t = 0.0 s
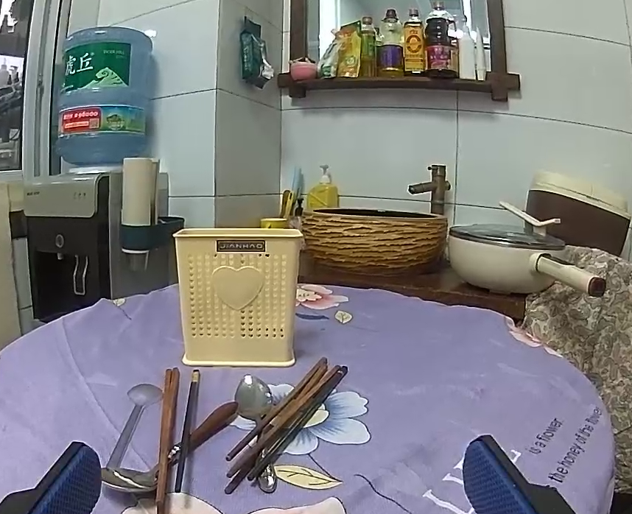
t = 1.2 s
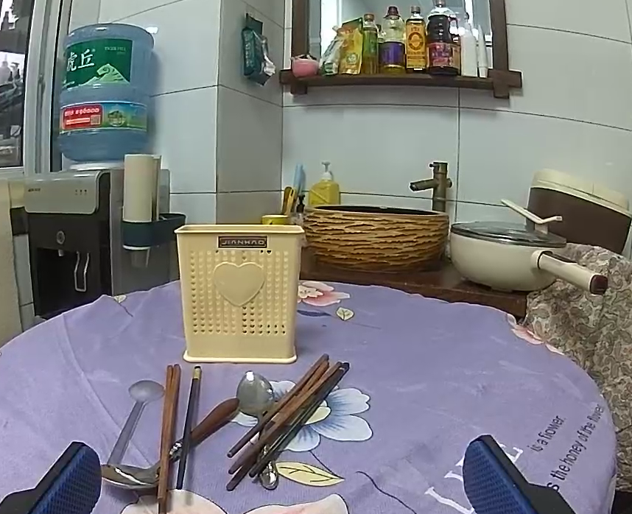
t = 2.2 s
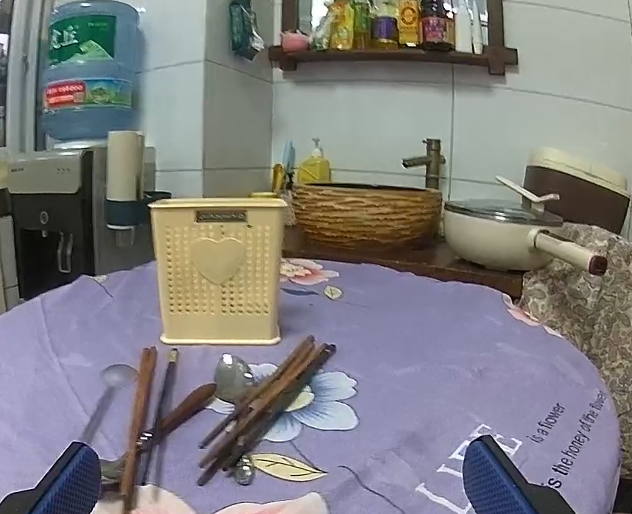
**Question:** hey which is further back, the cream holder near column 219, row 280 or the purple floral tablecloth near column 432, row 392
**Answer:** The cream holder lies farther out.

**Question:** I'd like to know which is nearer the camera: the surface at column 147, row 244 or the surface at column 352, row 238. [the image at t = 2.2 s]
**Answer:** The surface at column 352, row 238.

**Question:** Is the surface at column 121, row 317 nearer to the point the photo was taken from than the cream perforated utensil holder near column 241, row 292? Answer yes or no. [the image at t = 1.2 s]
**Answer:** No.

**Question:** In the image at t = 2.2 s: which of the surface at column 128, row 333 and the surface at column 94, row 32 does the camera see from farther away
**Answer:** The surface at column 94, row 32, I'd say.

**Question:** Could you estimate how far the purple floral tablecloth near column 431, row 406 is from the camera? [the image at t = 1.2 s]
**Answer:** Around 1.3 feet.

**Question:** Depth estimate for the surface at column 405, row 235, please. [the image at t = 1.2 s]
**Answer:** It's roughly 3.4 feet from the lens.

